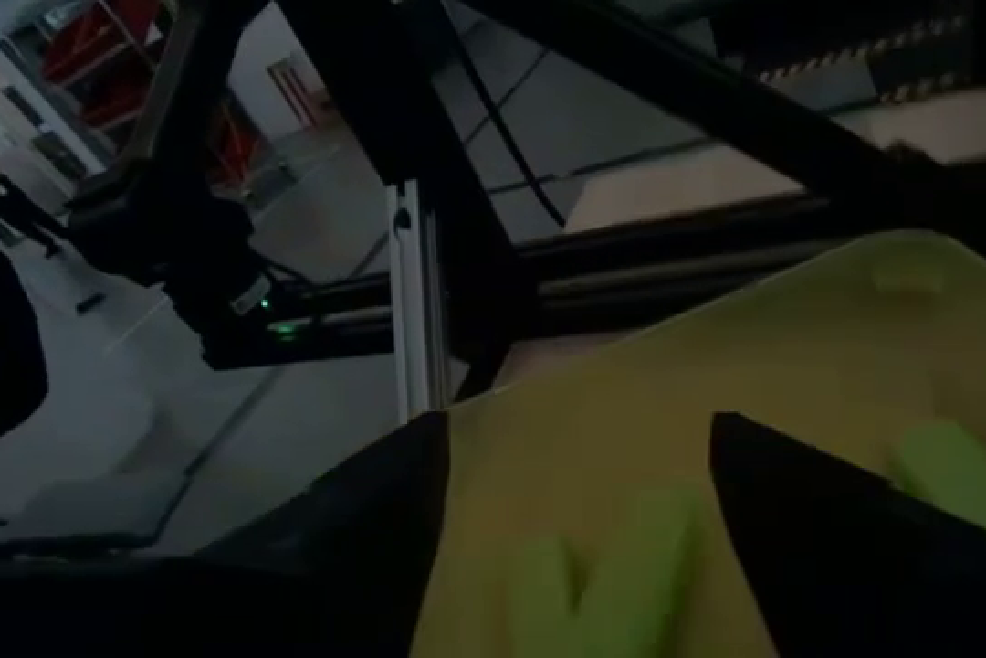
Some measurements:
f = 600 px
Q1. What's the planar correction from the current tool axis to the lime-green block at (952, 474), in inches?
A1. Right: 4.0 in, down: 1.4 in.

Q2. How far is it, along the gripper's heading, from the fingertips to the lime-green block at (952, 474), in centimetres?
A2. 3.9 cm.

